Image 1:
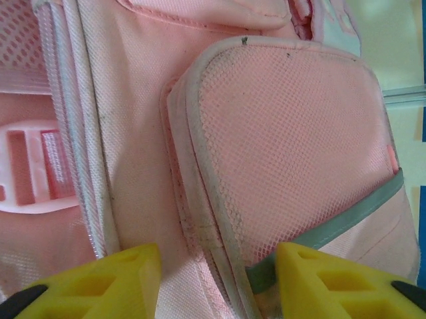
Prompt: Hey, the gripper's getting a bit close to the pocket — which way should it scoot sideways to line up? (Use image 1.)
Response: right

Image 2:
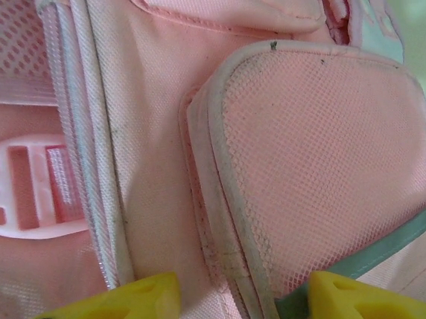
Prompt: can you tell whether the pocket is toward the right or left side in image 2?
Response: right

